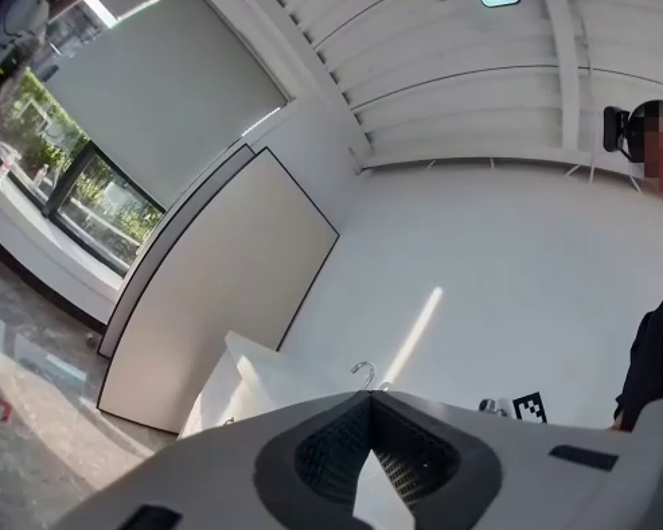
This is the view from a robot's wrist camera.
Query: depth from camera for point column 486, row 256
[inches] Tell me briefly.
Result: The camera sees point column 486, row 256 at a depth of 36 in.
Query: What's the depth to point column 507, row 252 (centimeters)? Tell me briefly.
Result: From the lens, point column 507, row 252 is about 85 cm away.
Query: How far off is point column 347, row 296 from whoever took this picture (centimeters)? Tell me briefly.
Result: Measured from the camera, point column 347, row 296 is 134 cm away.
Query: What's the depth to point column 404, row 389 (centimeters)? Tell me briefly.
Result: From the viewpoint of this photo, point column 404, row 389 is 77 cm away.
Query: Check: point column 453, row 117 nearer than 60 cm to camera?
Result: Nope
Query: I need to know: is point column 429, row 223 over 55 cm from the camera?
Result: Yep
